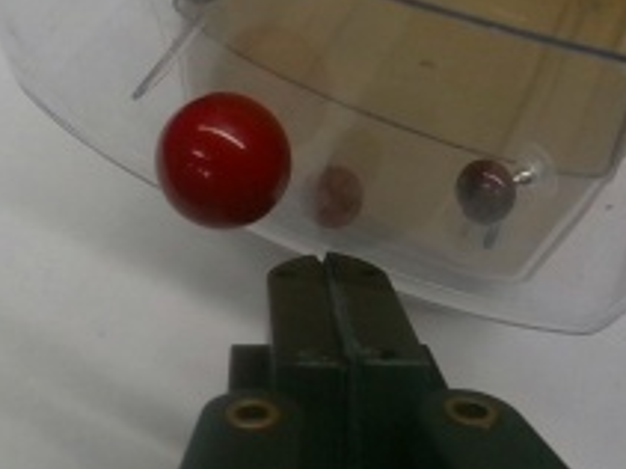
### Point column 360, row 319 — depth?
9.4 centimetres

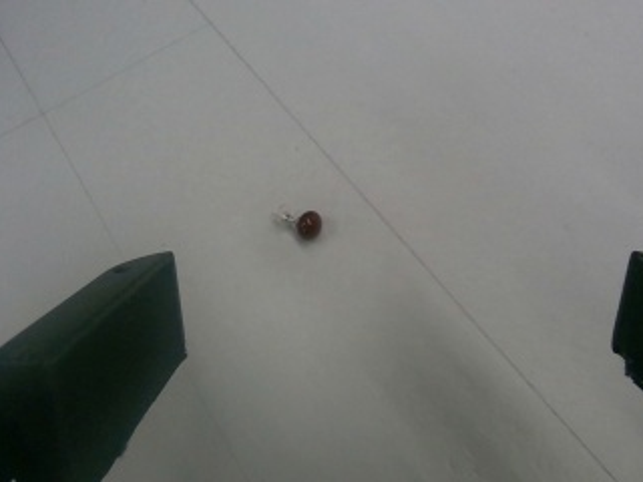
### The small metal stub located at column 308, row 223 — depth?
16.8 centimetres

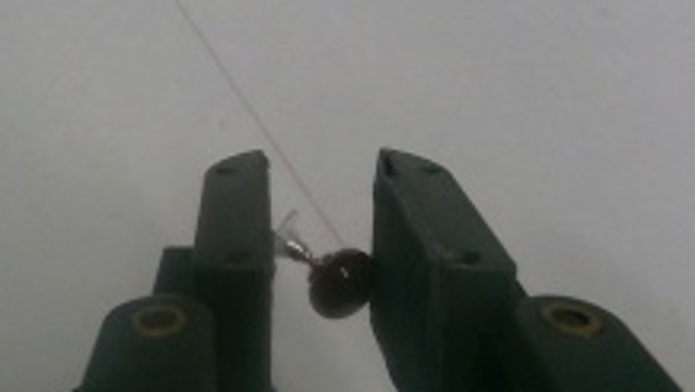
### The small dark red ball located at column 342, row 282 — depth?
9.5 centimetres

